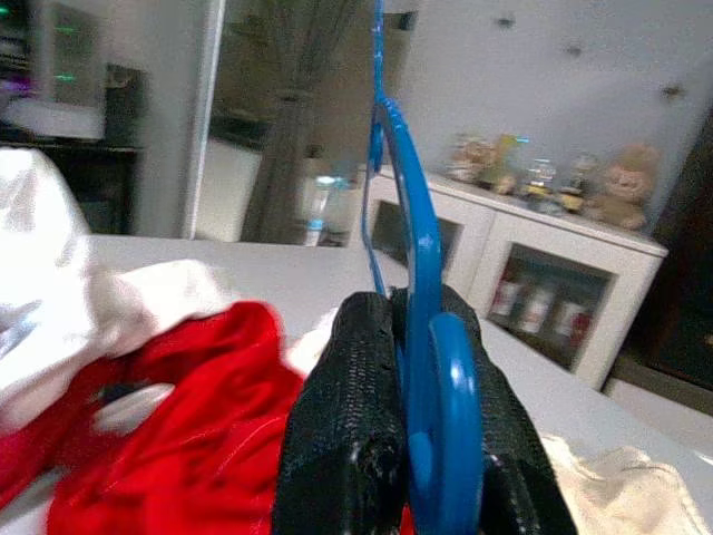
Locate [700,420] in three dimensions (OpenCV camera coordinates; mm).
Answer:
(735, 333, 948)

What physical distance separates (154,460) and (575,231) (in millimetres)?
979

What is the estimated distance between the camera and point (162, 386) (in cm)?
35.5

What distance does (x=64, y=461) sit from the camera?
0.302 metres

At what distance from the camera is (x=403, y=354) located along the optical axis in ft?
0.242

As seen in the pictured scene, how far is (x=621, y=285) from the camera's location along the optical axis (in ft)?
3.224

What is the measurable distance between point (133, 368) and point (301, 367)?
13.7 centimetres

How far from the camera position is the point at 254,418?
31.8 cm

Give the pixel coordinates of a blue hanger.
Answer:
(411, 279)

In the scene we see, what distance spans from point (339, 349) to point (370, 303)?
1.5 cm

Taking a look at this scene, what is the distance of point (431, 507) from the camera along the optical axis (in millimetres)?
56

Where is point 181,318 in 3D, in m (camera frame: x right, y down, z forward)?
(-0.161, 0.051, 0.416)

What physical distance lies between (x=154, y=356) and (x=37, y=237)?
0.405 feet

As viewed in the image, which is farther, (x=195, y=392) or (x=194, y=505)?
(x=195, y=392)

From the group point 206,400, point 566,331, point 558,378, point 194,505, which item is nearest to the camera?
point 194,505

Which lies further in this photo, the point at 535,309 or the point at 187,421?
the point at 535,309

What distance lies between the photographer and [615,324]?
3.270 ft

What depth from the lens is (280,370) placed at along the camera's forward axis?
1.264 ft
